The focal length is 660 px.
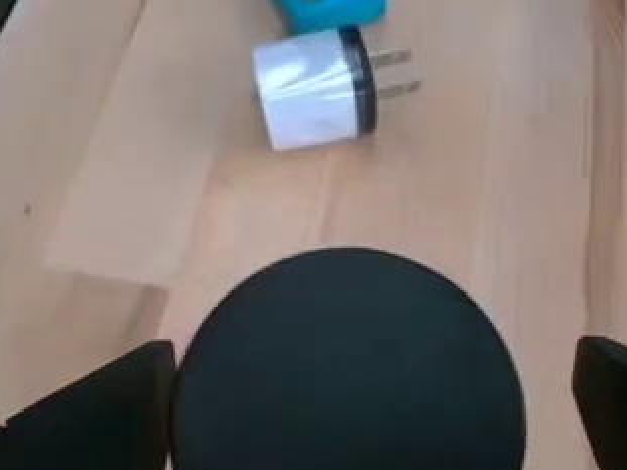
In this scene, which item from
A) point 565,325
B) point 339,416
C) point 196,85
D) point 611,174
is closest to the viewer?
point 339,416

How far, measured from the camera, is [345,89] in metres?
0.20

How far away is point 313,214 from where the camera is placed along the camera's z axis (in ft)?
0.68

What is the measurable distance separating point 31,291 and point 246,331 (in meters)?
0.14

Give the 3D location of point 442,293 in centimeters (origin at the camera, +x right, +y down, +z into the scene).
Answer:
(1.7, 0.8, 8.8)

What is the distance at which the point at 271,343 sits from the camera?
8.6 centimetres

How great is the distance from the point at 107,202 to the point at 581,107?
16.1 cm

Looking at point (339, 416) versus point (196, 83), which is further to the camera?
point (196, 83)

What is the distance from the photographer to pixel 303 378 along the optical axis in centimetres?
8.4

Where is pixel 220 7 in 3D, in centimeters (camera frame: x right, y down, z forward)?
(-3.5, -8.6, 24.9)

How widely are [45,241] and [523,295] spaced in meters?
0.15

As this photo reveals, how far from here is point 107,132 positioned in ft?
0.74

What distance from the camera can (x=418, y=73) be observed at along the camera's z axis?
0.750 feet

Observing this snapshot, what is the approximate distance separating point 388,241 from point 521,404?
122 mm

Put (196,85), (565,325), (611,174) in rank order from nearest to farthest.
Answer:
(565,325), (611,174), (196,85)

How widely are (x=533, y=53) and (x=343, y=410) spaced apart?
187 mm

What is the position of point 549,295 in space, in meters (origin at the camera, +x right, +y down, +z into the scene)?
(0.070, 0.018, 0.192)

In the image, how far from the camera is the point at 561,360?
183 millimetres

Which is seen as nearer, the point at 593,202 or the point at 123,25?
the point at 593,202

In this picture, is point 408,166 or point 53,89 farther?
point 53,89

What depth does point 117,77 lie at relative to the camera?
237 mm

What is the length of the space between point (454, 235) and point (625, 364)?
4.41 inches

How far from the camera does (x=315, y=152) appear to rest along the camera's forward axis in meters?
0.22
